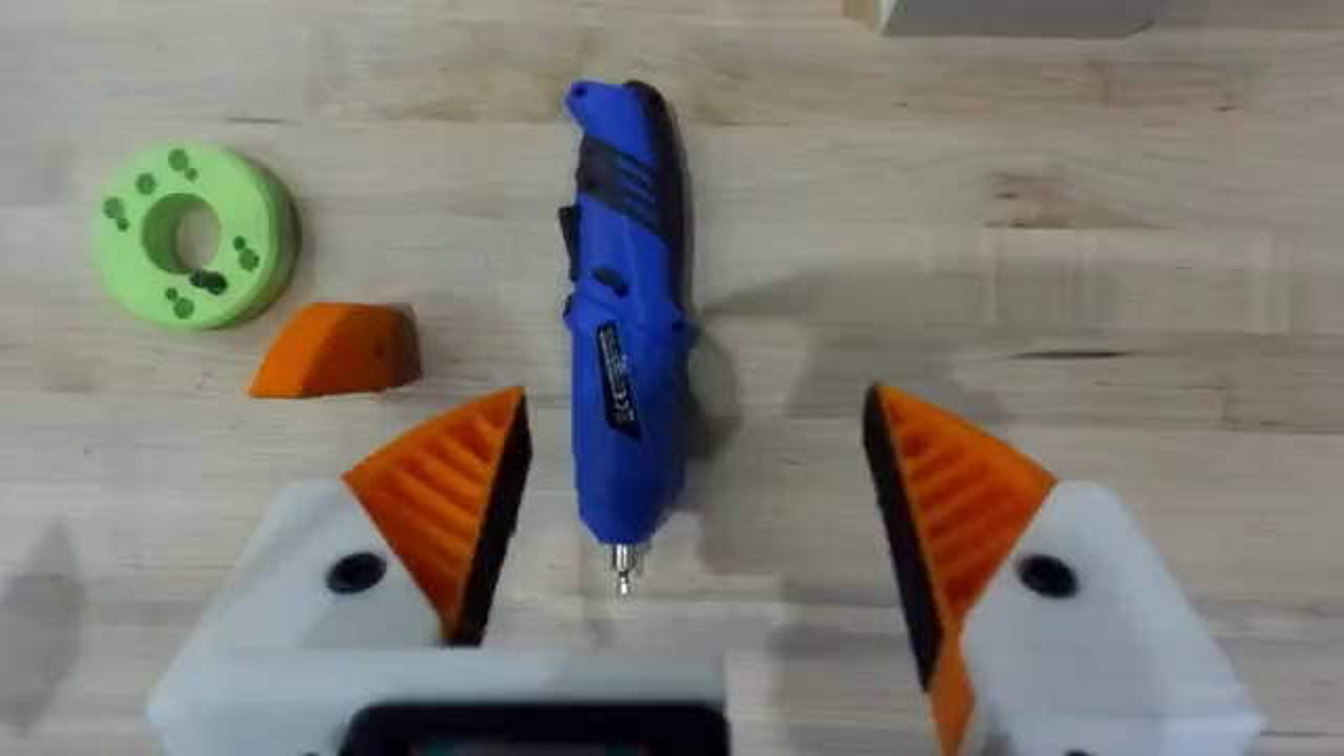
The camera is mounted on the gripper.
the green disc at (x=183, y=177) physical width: 89 millimetres
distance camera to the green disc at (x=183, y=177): 355 millimetres
